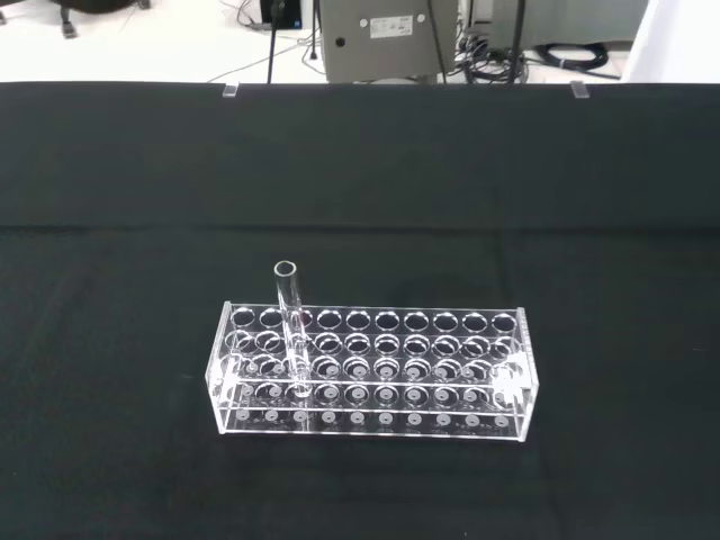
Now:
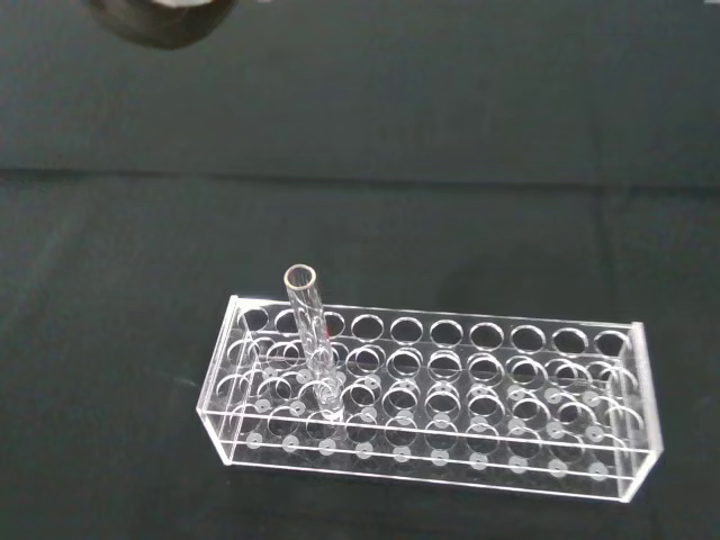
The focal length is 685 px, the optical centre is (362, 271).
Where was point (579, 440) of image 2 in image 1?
[485, 390]
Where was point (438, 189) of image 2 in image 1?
[376, 234]
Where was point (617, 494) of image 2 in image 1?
[515, 433]
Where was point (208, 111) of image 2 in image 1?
[188, 181]
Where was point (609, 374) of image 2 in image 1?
[503, 343]
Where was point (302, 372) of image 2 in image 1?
[281, 353]
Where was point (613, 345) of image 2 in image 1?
[505, 325]
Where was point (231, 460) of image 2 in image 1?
[225, 428]
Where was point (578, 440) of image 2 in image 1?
[484, 390]
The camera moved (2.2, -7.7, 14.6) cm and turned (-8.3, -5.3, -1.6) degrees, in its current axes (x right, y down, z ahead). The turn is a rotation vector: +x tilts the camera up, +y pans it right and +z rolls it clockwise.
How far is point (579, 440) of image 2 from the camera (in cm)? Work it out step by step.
Match in image 1: (485, 390)
Lens distortion: small
Corrected for the turn = (485, 390) rotated by (8.3, 5.3, 1.6) degrees = (547, 295)
Shift in y = 295 - 440 = -145 px
Pixels from centre = 295 - 271 = 24 px
Depth = (focal length * move down - pixels from centre * move ahead) / shift = (685 * (-7.7) - 24 * 14.6) / (-145) = (-5274.5 - 350.4) / (-145) = -5624.9 / (-145) = 38.8 cm
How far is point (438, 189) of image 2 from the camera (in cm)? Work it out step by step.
Match in image 1: (376, 234)
Lens distortion: small
Corrected for the turn = (376, 234) rotated by (8.3, 5.3, 1.6) degrees = (443, 134)
Shift in y = 134 - 189 = -55 px
Pixels from centre = 134 - 271 = -137 px
Depth = (focal length * move down - pixels from centre * move ahead) / shift = (685 * (-7.7) - (-137) * 14.6) / (-55) = (-5274.5 - (-2000.2)) / (-55) = -3274.3 / (-55) = 59.5 cm
